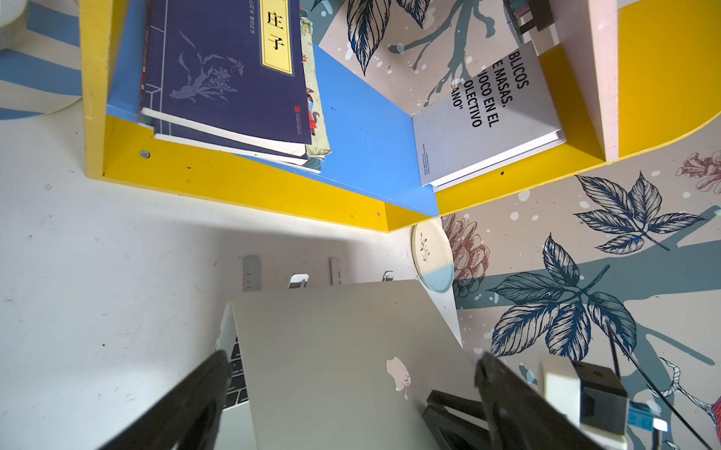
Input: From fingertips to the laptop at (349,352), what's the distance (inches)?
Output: 6.6 inches
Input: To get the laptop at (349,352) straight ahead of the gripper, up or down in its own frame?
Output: down
